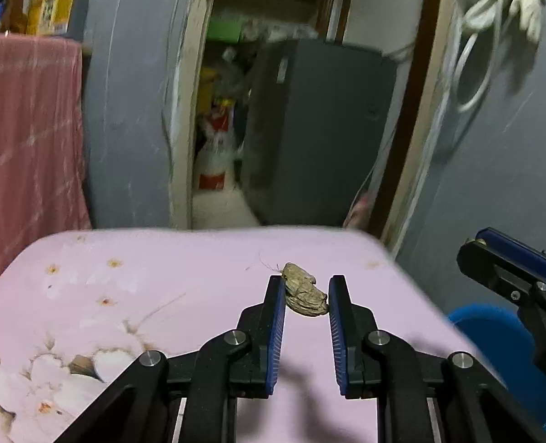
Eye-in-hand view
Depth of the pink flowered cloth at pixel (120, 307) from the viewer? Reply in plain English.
The estimated depth of the pink flowered cloth at pixel (120, 307) from the camera is 8 inches.
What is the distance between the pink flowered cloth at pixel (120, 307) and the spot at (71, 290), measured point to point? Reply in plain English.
The Euclidean distance from the pink flowered cloth at pixel (120, 307) to the spot at (71, 290) measures 2 inches.
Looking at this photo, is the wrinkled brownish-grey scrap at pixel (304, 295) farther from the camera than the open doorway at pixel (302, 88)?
no
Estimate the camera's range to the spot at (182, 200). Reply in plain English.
The spot at (182, 200) appears at a camera distance of 27 inches.
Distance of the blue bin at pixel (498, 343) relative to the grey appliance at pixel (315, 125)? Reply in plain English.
Straight-line distance, the grey appliance at pixel (315, 125) to the blue bin at pixel (498, 343): 37 inches.
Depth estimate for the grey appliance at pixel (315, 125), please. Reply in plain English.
The camera is separated from the grey appliance at pixel (315, 125) by 41 inches.
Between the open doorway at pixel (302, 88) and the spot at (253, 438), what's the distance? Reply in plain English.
The distance of the open doorway at pixel (302, 88) from the spot at (253, 438) is about 40 inches.
